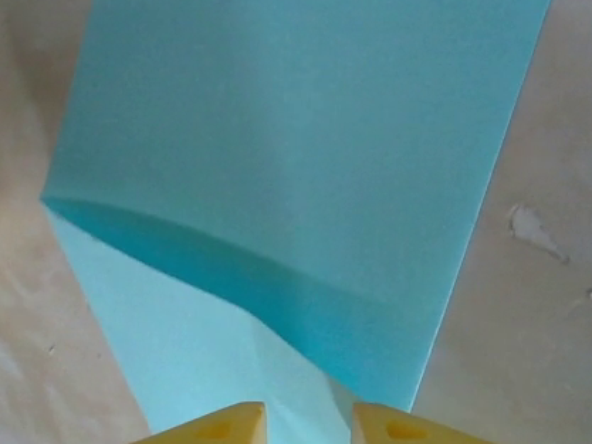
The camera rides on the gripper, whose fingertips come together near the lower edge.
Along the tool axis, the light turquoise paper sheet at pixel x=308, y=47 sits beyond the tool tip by 4.8 centimeters.
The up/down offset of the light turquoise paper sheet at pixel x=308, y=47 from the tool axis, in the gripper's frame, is 5.5 centimeters up.
